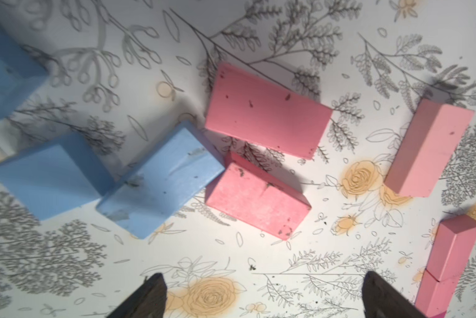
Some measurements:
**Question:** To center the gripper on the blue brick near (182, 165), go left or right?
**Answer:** left

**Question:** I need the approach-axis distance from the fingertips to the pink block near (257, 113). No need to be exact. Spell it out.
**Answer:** four centimetres

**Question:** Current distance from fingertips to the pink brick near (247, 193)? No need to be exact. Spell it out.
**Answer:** four centimetres

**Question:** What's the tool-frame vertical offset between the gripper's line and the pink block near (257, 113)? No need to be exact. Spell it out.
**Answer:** up: six centimetres

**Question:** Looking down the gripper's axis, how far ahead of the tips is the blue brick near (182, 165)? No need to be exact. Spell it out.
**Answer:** three centimetres

